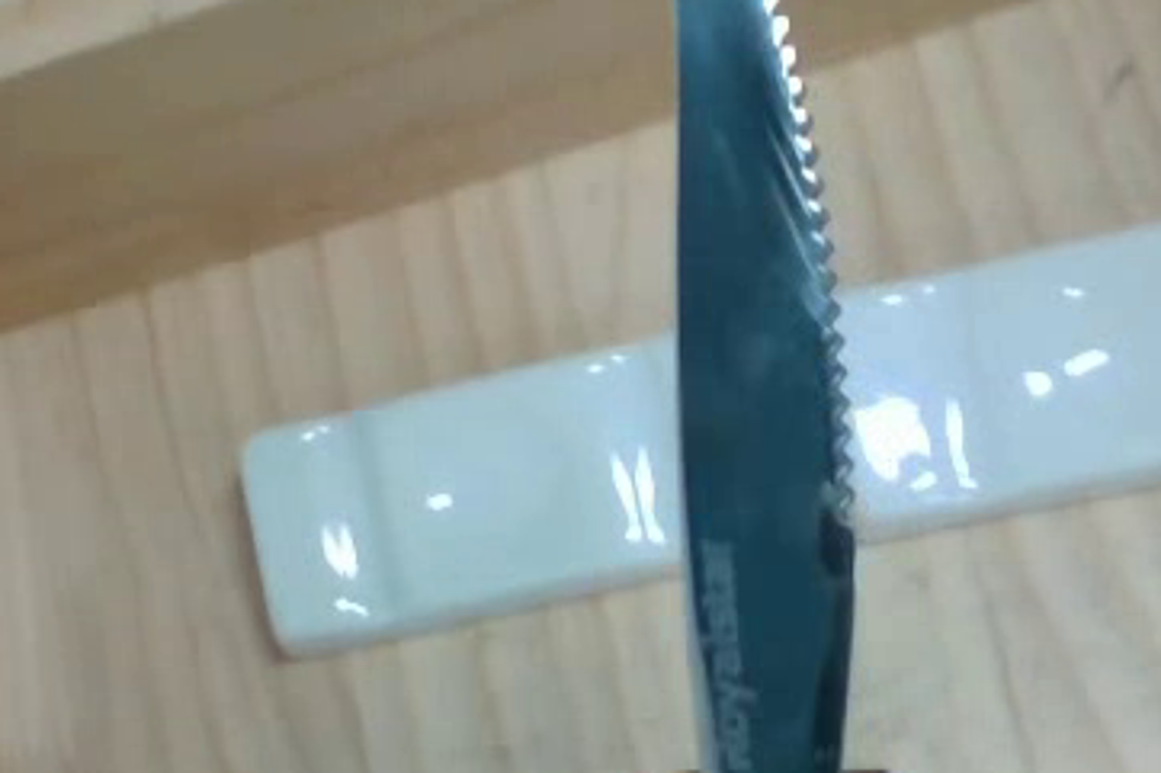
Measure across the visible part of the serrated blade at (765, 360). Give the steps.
Actual size ≈ 1.5 cm
Edges: (677, 365), (837, 357)
Size in the image = √((837 − 677)² + (365 − 357)²) = 160 px
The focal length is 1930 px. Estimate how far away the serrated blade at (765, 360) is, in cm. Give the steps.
Distance = focal length × actual size ÷ size in the image = 1930 × 1.5 ÷ 160 = 18.1 cm
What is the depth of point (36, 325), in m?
0.417
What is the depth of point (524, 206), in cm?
39.4
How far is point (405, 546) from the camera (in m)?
0.369
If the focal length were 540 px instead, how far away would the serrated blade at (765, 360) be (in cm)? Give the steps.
Distance = focal length × actual size ÷ size in the image = 540 × 1.5 ÷ 160 = 5.1 cm
